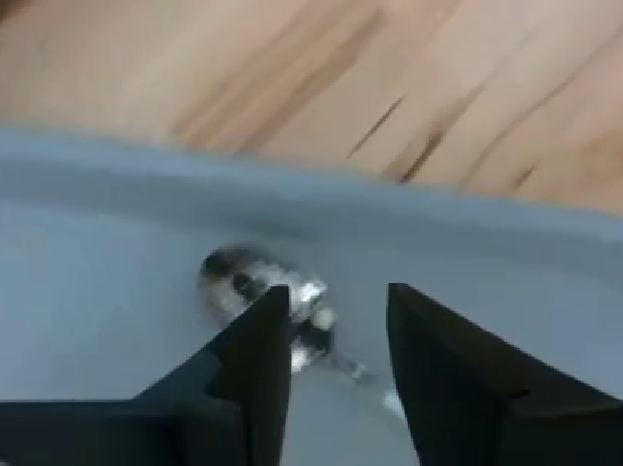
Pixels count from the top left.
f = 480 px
What is the depth gap between the gripper fingertips and the silver spoon, along the approach direction only? 41 mm
The silver spoon, left or right of the fingertips, and how much? left: 27 mm
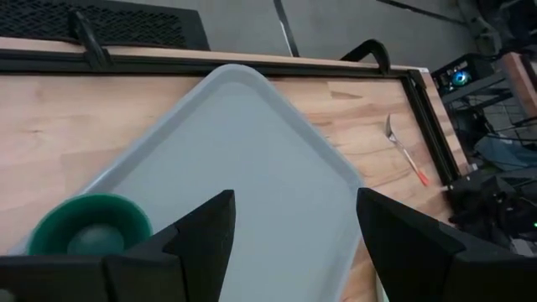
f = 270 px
What is the depth gap between the gripper fingertips and the dark green cup, along the approach direction only? 146 mm
The dark green cup, left or right of the fingertips, and how much? left: 195 mm
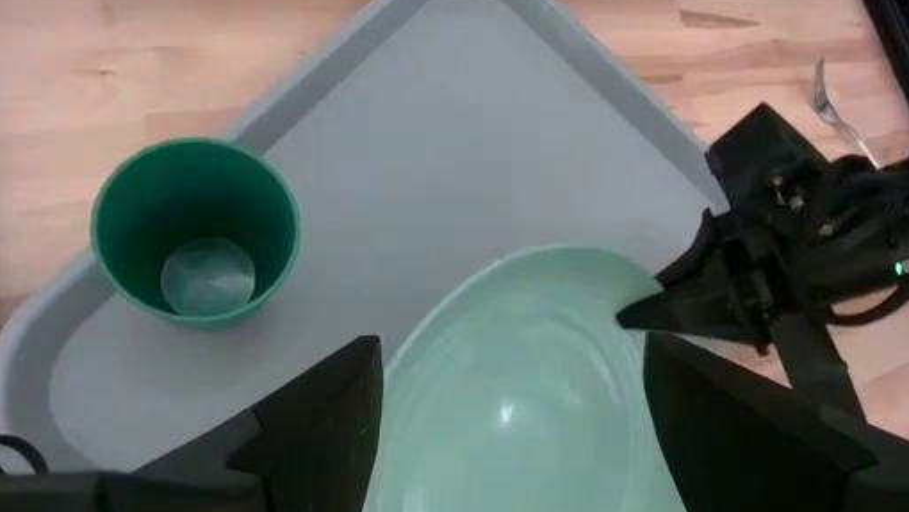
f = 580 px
What is the depth gap between the gripper fingertips and the dark green cup, along the approach direction only? 200 mm
The dark green cup, left or right of the fingertips, and how much? left: 153 mm
